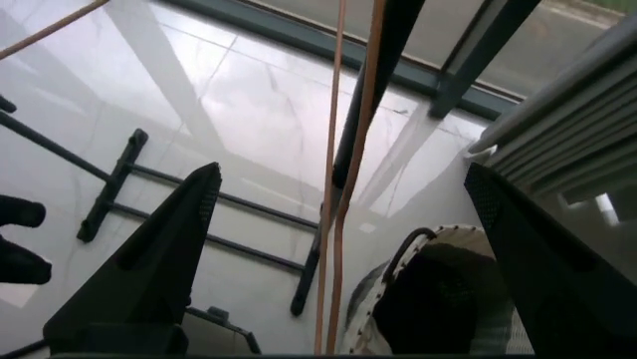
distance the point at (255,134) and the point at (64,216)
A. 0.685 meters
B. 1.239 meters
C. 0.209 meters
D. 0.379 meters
A
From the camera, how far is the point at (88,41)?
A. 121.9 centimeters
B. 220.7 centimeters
A
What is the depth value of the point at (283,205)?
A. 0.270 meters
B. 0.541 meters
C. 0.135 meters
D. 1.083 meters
D
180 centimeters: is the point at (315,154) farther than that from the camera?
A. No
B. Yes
A
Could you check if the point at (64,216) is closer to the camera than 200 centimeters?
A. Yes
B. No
A
